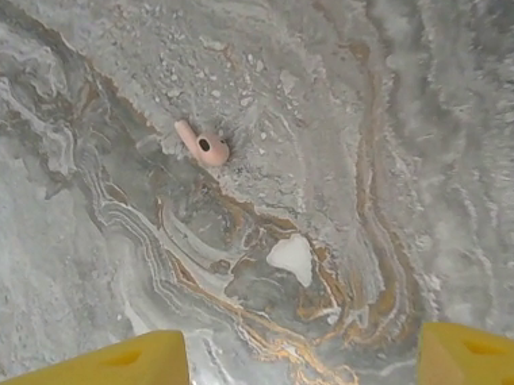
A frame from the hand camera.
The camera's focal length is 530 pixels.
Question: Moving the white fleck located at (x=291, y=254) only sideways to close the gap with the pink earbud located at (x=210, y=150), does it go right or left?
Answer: Left

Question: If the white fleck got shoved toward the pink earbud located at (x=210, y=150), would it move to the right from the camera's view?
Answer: No

